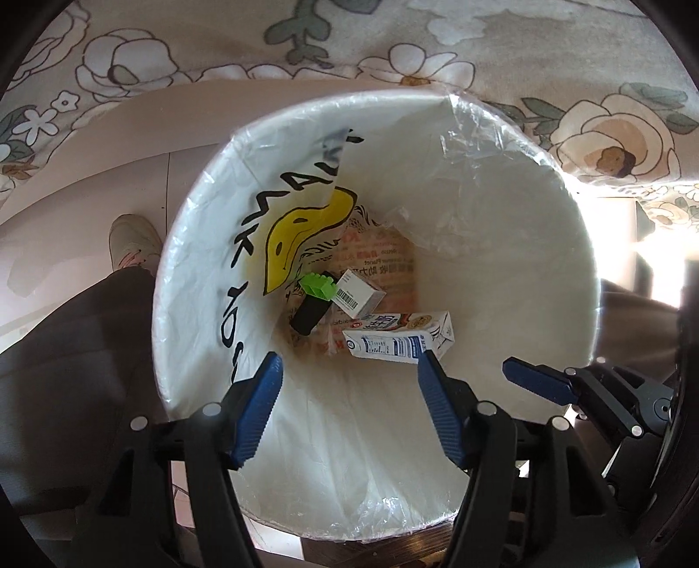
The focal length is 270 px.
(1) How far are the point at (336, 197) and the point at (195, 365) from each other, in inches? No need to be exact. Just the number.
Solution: 5
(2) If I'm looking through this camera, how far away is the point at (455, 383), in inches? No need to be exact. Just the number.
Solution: 4
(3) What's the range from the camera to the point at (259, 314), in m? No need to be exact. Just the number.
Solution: 0.21
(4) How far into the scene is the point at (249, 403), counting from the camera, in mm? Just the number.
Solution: 80
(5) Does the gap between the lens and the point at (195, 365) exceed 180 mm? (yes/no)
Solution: No
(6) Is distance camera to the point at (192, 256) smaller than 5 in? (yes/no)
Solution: Yes
